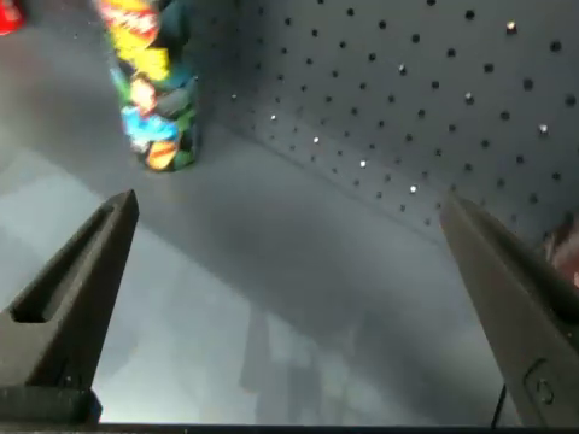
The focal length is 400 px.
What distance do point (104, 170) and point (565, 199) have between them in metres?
0.403

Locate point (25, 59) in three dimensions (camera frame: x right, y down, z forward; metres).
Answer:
(-0.334, -0.200, 0.474)

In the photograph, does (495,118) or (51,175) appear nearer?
(495,118)

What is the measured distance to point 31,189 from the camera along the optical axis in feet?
1.194

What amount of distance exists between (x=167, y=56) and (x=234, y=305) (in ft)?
0.677

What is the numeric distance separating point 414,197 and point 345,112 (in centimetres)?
10.1

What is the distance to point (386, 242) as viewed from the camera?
38.0 centimetres

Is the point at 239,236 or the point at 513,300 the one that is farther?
the point at 239,236

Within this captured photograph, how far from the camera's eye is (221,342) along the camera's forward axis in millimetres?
313

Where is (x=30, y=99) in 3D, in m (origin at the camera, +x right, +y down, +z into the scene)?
(-0.300, -0.136, 0.434)

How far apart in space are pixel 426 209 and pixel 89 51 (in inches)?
17.52

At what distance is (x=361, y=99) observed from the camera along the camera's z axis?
0.340 m

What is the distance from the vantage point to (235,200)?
1.277 feet

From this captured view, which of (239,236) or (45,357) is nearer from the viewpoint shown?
(45,357)

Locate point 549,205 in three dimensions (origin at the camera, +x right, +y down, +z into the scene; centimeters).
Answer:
(19.9, -0.9, 31.5)

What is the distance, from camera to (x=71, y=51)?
1.616ft

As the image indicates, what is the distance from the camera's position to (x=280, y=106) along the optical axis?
386mm

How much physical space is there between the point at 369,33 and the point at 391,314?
22.6 centimetres

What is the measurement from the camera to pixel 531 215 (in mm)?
326

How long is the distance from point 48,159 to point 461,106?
38.6 cm

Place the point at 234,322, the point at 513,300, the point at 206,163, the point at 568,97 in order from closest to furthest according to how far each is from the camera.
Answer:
the point at 513,300, the point at 568,97, the point at 234,322, the point at 206,163

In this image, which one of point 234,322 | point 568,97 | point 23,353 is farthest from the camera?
point 234,322

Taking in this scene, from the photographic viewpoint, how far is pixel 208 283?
0.339 meters
